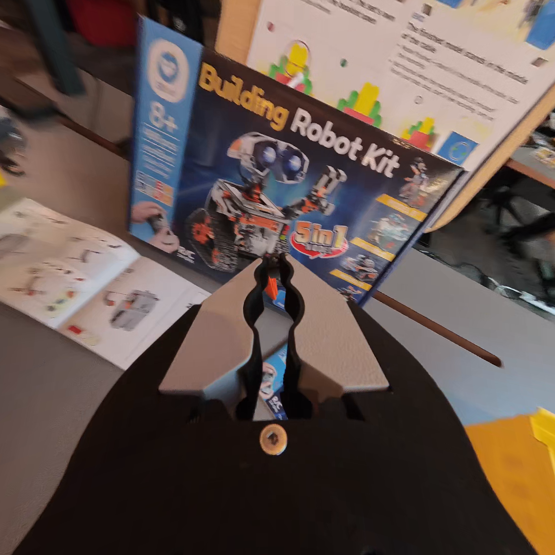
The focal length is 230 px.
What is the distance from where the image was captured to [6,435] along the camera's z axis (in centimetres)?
20.5

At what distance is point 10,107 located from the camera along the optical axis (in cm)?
40.4

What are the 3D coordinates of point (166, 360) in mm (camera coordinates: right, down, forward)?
(-34, 26, 72)

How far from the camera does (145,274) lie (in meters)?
0.308

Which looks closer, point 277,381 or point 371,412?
point 371,412

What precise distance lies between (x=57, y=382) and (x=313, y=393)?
290 millimetres

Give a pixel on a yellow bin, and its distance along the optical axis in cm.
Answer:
[525, 465], 22.6 cm

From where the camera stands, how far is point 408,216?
8.70 inches

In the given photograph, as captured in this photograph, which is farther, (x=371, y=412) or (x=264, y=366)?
(x=264, y=366)

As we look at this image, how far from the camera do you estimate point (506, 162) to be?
3.662 ft

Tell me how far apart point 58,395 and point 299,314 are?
279 millimetres

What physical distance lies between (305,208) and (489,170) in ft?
0.666

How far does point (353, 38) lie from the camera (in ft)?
0.751

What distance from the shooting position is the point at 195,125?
9.17 inches

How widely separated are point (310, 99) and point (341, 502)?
252mm

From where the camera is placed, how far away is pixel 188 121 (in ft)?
0.764

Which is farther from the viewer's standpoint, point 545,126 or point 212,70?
point 545,126

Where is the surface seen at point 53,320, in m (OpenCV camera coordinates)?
(-0.243, 0.047, 0.252)
